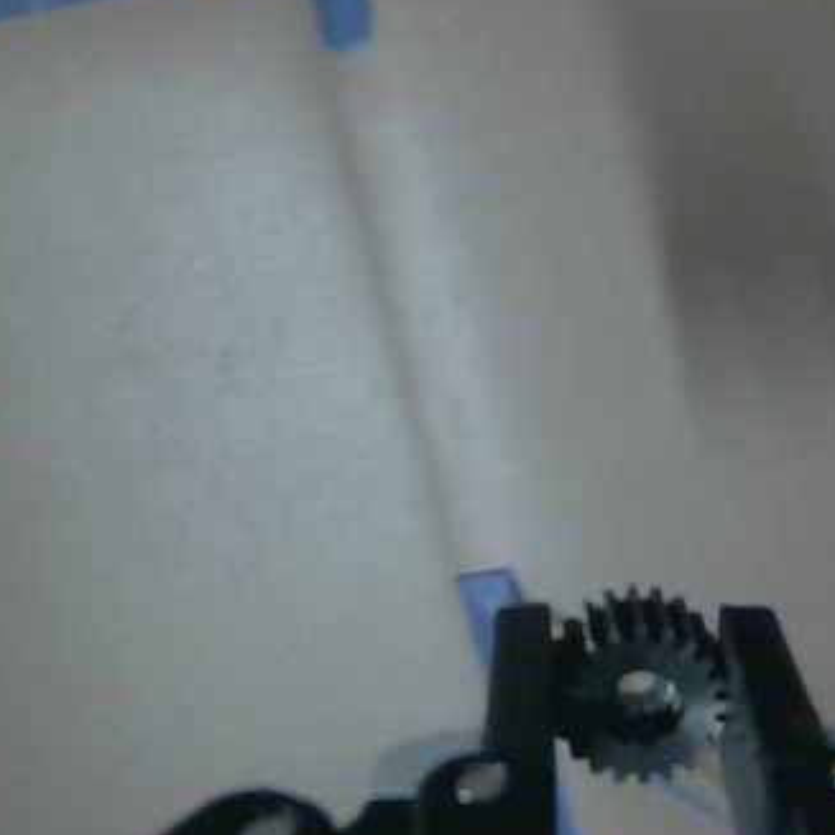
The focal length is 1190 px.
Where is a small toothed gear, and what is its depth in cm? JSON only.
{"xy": [639, 665], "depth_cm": 13.9}
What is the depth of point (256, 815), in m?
0.11
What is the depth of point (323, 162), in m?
0.21
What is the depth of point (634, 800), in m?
0.23
